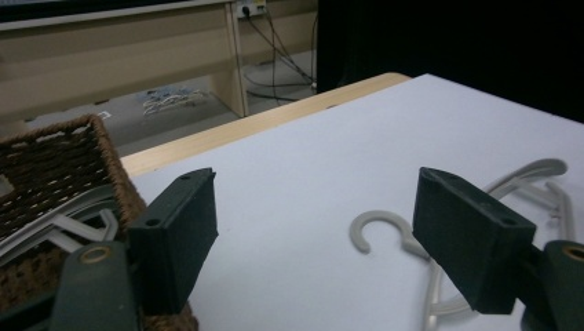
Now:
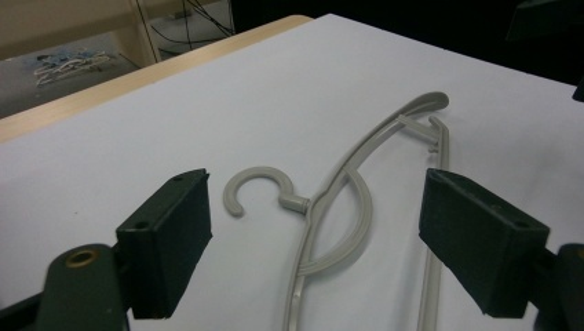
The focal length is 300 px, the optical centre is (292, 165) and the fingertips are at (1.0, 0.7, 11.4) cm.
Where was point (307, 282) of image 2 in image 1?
[438, 322]
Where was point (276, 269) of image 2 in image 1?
[406, 305]
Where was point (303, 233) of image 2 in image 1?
[427, 276]
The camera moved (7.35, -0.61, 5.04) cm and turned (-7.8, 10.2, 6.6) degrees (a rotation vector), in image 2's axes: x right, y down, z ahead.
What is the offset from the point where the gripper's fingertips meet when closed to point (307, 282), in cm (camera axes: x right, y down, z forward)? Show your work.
Same point in image 1: (438, 322)
Lens distortion: small
Corrected for the turn = (438, 322) rotated by (7.8, -10.2, -6.6) degrees = (383, 252)
Parallax in x = 383 - 307 = 76 px
Pixels from centre = 383 - 292 = 91 px
Depth = (focal length * move right - pixels from centre * move ahead) / parallax = (300 * 7.35 - 91 * 5.04) / 76 = (2205 - 458.64) / 76 = 1746.36 / 76 = 23.0 cm
Right of the camera = (x - centre x) * depth / focal length = (307 - 292) * 23.0 / 300 = 1.1 cm
Down from the camera = (y - centre y) * depth / focal length = (282 - 165) * 23.0 / 300 = 9.0 cm
Offset = (right, down, depth) - fingertips = (1.1, 9.0, 23.0) - (1.0, 0.7, 11.4) = (0.1, 8.3, 11.6) cm
Between the fingers? no
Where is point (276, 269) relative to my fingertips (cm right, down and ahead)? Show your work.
Same point in image 1: (406, 305)
Lens distortion: small
Corrected for the turn = (406, 305) rotated by (7.8, -10.2, -6.6) degrees = (356, 243)
Parallax in x = 356 - 276 = 80 px
Pixels from centre = 356 - 292 = 64 px
Depth = (focal length * move right - pixels from centre * move ahead) / parallax = (300 * 7.35 - 64 * 5.04) / 80 = (2205 - 322.56) / 80 = 1882.44 / 80 = 23.5 cm
Right of the camera = (x - centre x) * depth / focal length = (276 - 292) * 23.5 / 300 = -1.3 cm
Down from the camera = (y - centre y) * depth / focal length = (269 - 165) * 23.5 / 300 = 8.1 cm
Offset = (right, down, depth) - fingertips = (-1.3, 8.1, 23.5) - (1.0, 0.7, 11.4) = (-2.3, 7.4, 12.1) cm
Between the fingers? no
